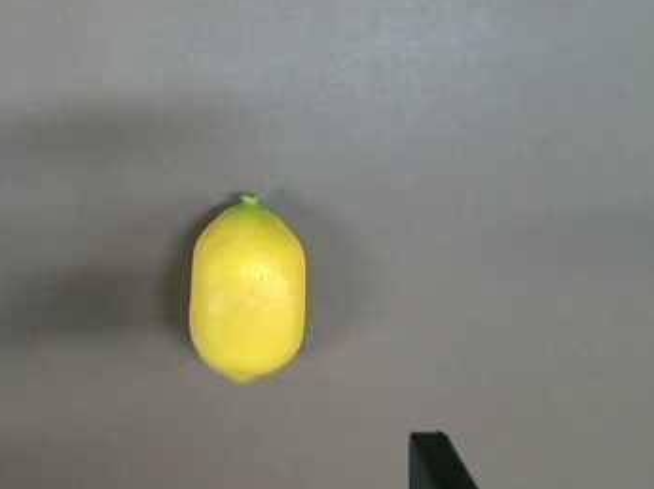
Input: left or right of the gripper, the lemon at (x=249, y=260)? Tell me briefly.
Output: Right, I think.
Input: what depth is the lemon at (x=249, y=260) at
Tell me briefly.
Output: 13.7 inches from the camera.
